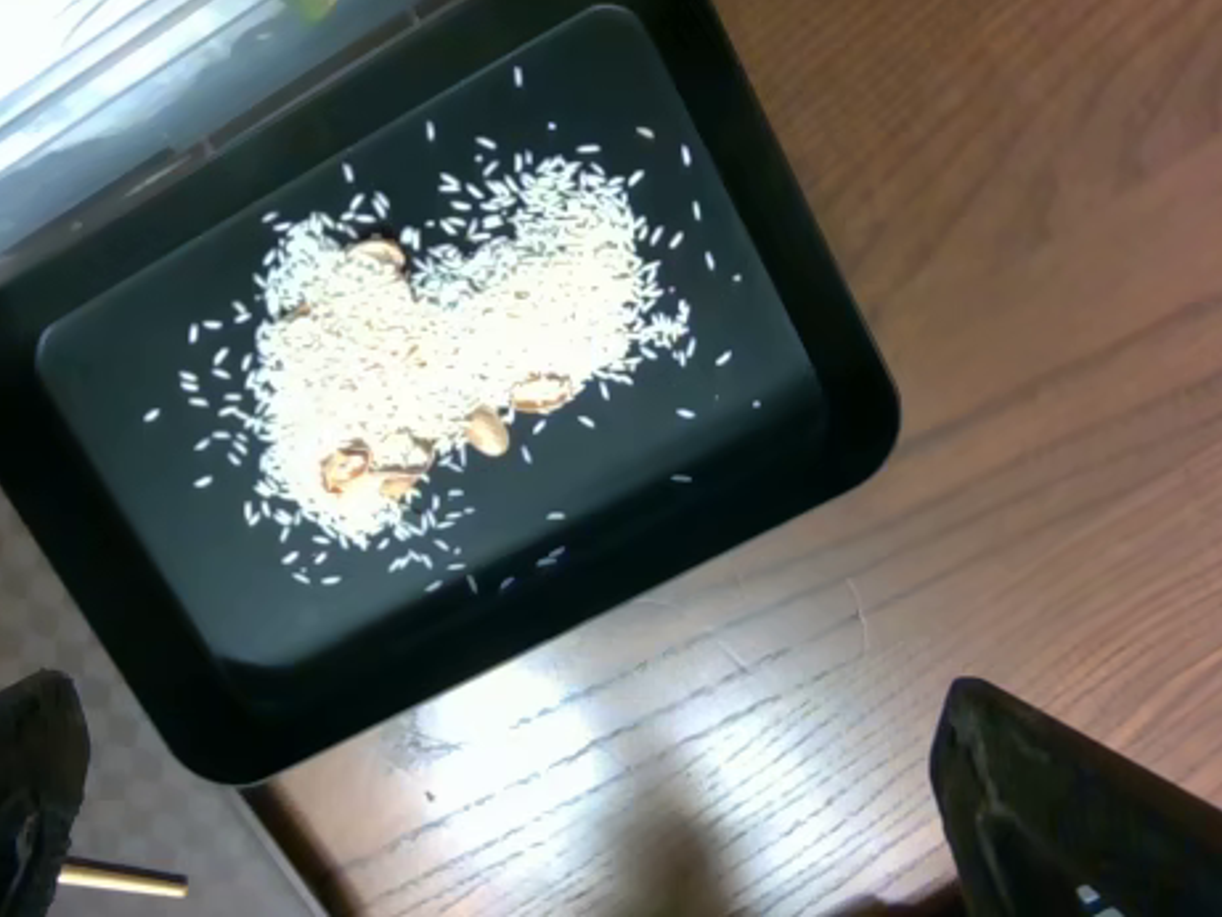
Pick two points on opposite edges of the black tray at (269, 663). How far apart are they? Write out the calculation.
Real span: about 27.5 cm
Edge pixels: (45, 548), (792, 175)
Span in the image = sqrt((792 - 45)^2 + (548 - 175)^2) = 835 px
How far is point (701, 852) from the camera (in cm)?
34.1
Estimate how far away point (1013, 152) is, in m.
0.291
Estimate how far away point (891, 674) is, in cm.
32.5
